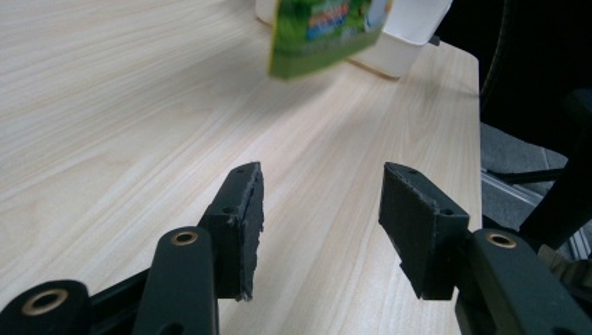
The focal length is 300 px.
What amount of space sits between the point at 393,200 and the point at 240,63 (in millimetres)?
266

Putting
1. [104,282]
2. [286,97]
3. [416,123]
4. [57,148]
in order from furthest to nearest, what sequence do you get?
[416,123]
[286,97]
[57,148]
[104,282]

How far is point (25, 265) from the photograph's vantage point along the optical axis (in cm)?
14.2

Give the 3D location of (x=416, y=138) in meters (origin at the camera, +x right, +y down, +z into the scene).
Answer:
(0.119, -0.029, 0.300)

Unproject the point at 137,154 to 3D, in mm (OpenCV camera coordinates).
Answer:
(-106, -9, 203)

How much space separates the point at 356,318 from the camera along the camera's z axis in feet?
0.536

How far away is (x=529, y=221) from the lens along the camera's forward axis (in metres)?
0.519

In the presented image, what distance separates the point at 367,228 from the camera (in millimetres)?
208

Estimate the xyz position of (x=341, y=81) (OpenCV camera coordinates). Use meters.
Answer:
(0.051, -0.097, 0.342)

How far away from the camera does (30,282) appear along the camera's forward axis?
0.454 ft

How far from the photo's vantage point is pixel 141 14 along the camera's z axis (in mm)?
336

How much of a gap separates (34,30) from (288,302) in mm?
318

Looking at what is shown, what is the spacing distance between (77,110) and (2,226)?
9.5 centimetres

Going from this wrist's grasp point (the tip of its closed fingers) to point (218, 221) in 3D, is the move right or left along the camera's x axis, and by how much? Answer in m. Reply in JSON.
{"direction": "left", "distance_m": 0.028}

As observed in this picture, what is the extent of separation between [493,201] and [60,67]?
1.520 metres

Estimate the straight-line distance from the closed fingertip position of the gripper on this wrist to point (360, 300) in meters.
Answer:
0.093

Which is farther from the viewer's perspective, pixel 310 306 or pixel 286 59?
pixel 286 59

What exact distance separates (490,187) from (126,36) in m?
1.532

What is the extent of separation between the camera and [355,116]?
0.985 ft

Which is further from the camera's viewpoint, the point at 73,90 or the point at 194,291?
the point at 73,90

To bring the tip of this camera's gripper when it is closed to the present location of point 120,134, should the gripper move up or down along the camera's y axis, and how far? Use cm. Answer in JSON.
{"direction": "up", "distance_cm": 3.1}

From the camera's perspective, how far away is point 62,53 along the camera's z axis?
0.836 ft

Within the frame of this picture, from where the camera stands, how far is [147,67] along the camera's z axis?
0.271m

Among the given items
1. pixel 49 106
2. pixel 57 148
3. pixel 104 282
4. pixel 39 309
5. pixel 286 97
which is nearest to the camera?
pixel 39 309

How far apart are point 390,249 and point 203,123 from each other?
16.7cm

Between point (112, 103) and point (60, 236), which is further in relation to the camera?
point (112, 103)

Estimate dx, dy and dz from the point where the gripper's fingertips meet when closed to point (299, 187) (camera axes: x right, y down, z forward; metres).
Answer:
(-0.007, 0.007, 0.105)
